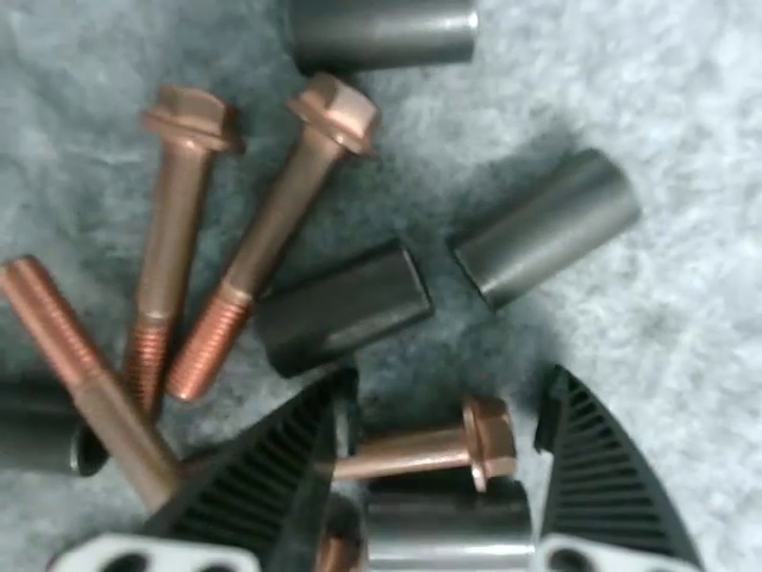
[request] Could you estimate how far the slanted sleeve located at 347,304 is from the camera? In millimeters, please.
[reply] Around 102 millimeters
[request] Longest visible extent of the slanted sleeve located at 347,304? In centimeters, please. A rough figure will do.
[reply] Around 3 centimeters
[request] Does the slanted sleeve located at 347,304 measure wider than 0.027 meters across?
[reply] No
